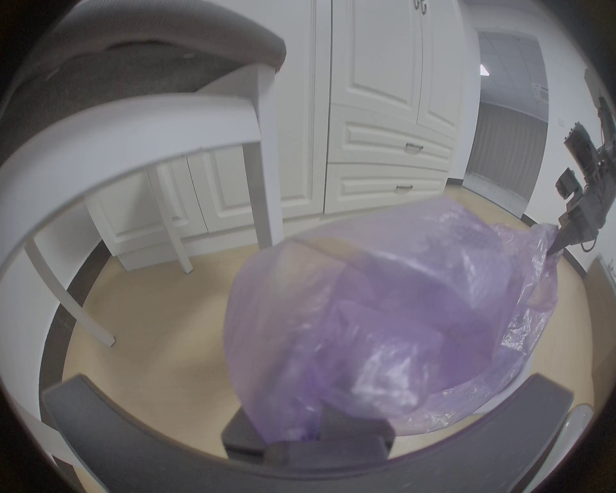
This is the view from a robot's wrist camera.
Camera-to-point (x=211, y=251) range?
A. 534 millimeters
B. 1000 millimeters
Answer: A
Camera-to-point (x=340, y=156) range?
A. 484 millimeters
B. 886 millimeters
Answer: A
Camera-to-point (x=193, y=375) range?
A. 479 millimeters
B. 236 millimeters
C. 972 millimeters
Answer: B
